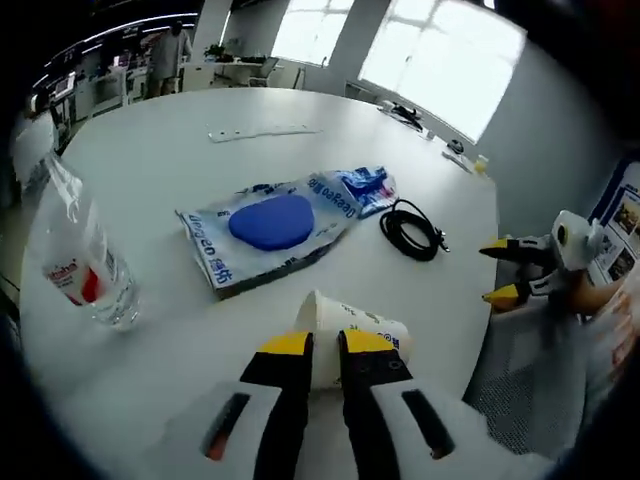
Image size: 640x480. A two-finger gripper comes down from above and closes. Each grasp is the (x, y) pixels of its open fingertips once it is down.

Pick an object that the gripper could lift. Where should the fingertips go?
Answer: [[405, 206], [408, 228]]

